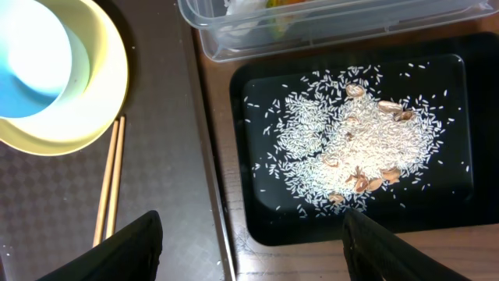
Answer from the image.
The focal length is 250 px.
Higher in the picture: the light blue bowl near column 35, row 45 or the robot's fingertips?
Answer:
The light blue bowl near column 35, row 45 is higher in the picture.
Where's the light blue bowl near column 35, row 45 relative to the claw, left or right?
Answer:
That's left.
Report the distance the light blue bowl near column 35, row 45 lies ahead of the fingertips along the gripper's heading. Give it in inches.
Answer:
I'd say 9.3in.
